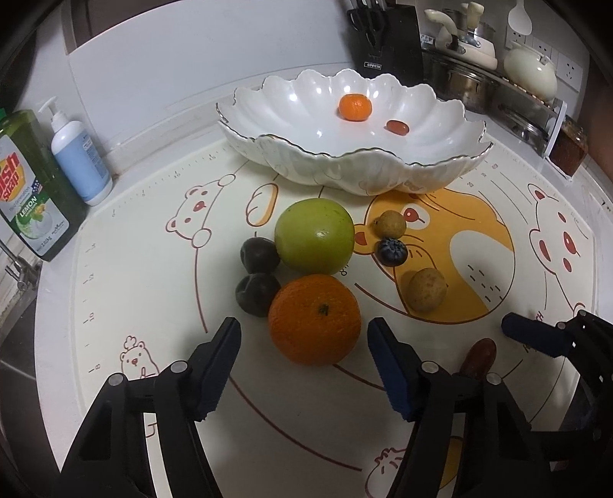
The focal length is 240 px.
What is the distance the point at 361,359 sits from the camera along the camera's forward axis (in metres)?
0.124

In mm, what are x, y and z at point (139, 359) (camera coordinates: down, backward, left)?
(70, -126, 117)

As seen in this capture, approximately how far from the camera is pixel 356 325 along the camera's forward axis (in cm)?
10.7

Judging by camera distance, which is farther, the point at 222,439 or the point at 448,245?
the point at 448,245

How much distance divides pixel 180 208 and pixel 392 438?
0.836 ft

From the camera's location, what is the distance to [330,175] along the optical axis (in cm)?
15.0

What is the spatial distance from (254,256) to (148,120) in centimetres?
33.5

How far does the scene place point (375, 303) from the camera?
5.64 inches

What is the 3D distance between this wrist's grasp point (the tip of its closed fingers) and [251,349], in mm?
36

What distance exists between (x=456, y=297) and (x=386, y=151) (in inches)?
4.30

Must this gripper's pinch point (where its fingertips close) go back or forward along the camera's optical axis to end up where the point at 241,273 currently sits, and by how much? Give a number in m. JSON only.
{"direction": "forward", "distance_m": 0.032}

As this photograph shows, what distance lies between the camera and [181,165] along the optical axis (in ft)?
0.853

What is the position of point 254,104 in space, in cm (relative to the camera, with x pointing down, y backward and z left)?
(-19.5, -24.3, 6.1)

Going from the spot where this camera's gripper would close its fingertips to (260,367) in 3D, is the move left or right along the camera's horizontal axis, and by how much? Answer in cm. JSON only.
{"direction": "left", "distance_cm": 2.5}

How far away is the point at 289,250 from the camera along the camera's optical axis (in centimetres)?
12.9

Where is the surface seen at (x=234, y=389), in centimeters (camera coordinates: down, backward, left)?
(7.5, -11.8, 4.0)

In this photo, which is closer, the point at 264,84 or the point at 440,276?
the point at 440,276

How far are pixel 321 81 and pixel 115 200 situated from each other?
0.341 meters

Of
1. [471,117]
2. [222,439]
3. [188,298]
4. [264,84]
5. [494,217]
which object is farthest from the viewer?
[471,117]

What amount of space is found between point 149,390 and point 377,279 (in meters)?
0.143

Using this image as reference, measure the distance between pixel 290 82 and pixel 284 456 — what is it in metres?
0.399

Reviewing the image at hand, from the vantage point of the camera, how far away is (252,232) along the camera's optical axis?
18.3 cm

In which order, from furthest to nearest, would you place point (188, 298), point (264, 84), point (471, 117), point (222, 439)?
point (471, 117), point (264, 84), point (188, 298), point (222, 439)

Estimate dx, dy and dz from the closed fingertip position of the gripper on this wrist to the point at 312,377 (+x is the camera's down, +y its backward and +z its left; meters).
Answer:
(0.031, 0.010, -0.005)

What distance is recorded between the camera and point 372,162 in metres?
0.122

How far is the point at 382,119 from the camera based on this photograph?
0.276 meters
